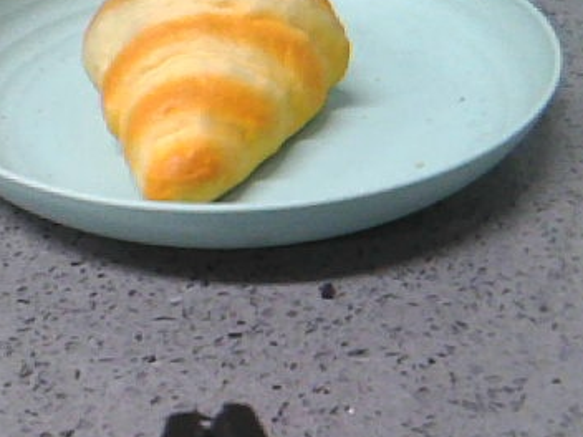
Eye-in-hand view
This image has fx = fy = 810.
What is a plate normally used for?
Holding or serving food.
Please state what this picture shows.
The picture shows a golden-brown, croissant-shaped pastry on a pale blue-green plate that rests on a speckled grey surface.
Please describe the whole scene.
A pale blue-green plate holding a croissant-shaped pastry with golden-brown bands sits on a grey surface covered in dark specks. Both the plate and the pastry are partly cut off by the edges of the view. A dark, blurry object is partly visible at the bottom edge.
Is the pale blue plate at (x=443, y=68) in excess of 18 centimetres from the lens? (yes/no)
Yes.
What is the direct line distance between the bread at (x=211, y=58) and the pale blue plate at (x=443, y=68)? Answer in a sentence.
I get 10.2 centimetres.
